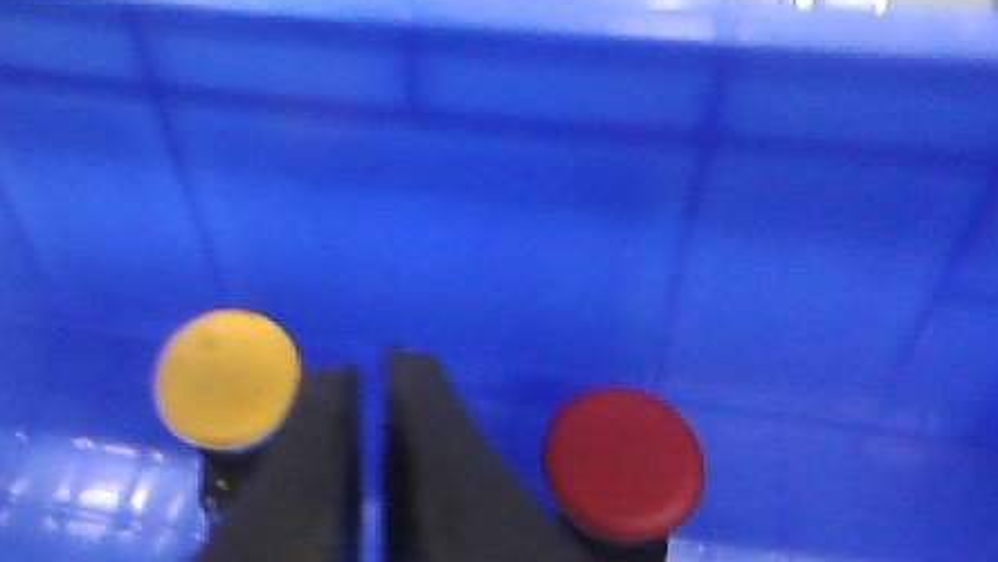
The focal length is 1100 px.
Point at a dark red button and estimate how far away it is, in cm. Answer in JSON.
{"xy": [623, 470], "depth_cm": 26.8}
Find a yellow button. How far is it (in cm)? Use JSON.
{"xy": [230, 367], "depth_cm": 28.9}
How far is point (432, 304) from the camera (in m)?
0.334
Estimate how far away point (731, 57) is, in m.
0.242
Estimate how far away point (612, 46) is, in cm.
24.6
